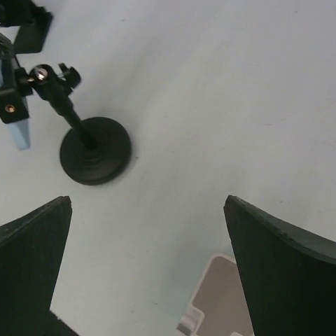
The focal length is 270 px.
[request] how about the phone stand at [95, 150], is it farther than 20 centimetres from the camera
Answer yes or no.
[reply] Yes.
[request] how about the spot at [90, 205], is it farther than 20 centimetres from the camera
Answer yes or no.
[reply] Yes.
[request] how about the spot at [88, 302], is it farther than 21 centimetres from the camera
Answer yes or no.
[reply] Yes.
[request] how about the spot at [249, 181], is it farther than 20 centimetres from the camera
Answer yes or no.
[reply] Yes.
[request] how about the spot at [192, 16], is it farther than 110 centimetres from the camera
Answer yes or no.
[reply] No.
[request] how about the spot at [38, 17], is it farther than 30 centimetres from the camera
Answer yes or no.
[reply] Yes.
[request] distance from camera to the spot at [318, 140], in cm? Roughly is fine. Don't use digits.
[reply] Forty-one centimetres.
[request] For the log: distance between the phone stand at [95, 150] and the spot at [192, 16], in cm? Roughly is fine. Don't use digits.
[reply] Thirty-five centimetres.
